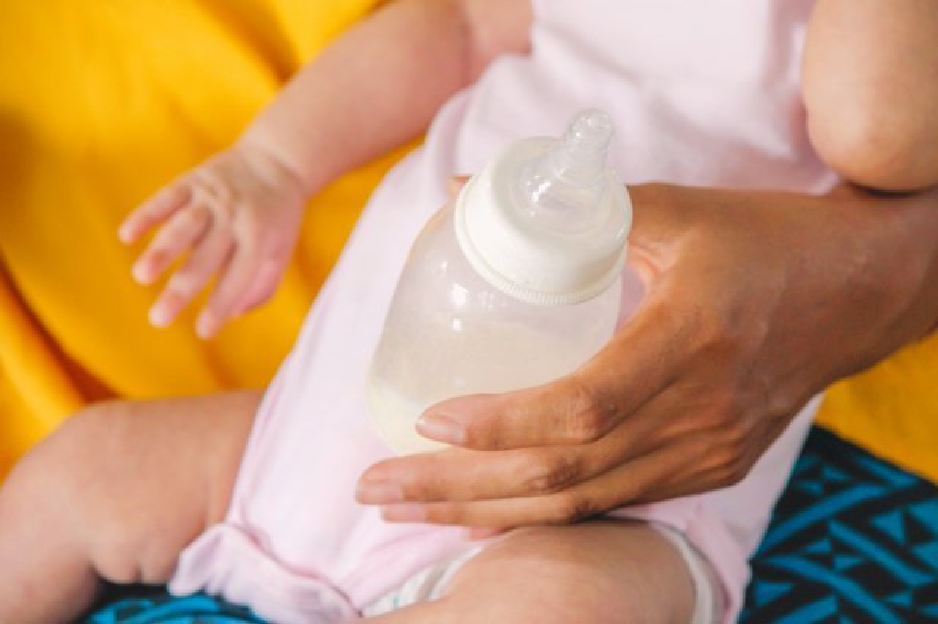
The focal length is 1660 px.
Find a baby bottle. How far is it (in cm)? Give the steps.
Location: (506, 281)
Opposite edges: (383, 437), (611, 123)
Size in the image = √((611 − 383)² + (437 − 123)²) = 388 px
Physical size ≈ 11.4 cm
Distance from the camera = focal length × physical size / size in the image = 1660 × 11.4 / 388 = 48.8 cm
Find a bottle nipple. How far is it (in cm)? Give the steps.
Location: (569, 176)
Opposite edges: (544, 223), (601, 112)
Size in the image = √((601 − 544)² + (223 − 112)²) = 125 px
Physical size ≈ 3.4 cm
Distance from the camera = focal length × physical size / size in the image = 1660 × 3.4 / 125 = 45.2 cm
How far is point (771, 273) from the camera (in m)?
0.53
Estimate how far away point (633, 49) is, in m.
0.62
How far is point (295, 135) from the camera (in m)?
0.65
